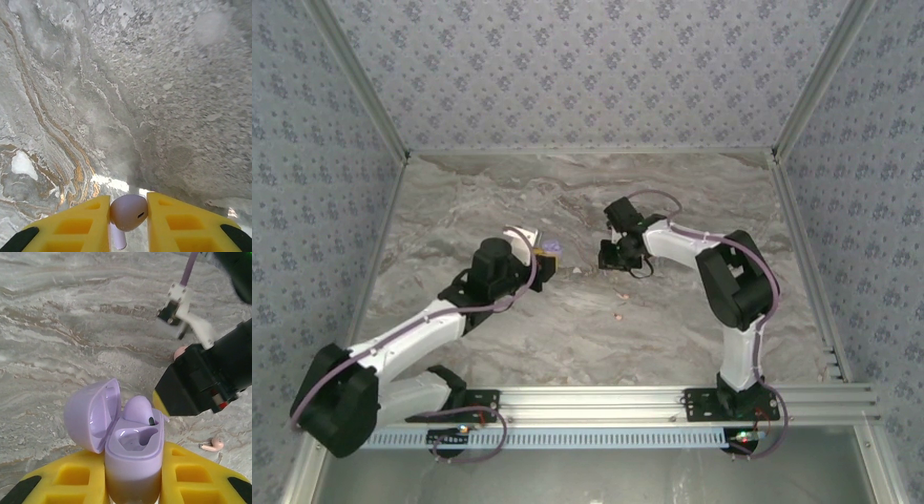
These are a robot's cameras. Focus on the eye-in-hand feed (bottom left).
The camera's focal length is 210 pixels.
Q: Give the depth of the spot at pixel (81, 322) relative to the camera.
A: Roughly 34.2 cm.
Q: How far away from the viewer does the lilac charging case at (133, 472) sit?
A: 6.3 cm.
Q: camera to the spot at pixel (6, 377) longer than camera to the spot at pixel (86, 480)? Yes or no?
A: Yes
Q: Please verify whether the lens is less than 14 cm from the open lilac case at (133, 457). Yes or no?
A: Yes
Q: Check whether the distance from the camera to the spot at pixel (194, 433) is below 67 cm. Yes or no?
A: Yes
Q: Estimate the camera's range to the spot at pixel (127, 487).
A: I'd say 6.5 cm.
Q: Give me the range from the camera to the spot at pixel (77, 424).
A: Somewhere near 6.7 cm.
